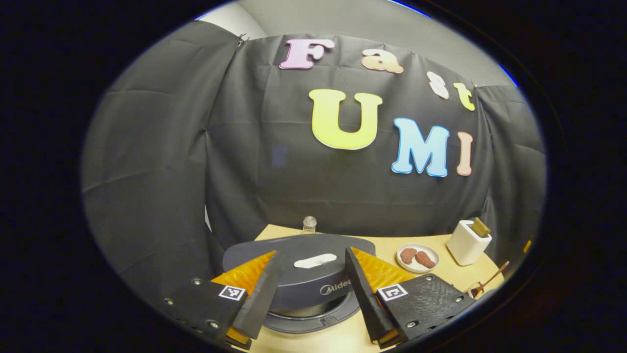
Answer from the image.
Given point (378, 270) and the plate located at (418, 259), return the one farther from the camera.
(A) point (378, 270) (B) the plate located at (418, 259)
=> B
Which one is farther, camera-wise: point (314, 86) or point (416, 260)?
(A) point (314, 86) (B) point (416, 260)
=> A
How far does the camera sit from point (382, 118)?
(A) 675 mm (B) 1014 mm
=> A
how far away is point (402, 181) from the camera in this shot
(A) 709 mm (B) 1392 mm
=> A
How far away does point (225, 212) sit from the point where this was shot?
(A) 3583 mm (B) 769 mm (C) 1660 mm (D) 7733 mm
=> B
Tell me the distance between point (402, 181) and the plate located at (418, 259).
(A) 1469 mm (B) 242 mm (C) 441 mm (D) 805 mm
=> C
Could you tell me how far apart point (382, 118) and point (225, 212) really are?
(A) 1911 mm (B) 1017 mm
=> B
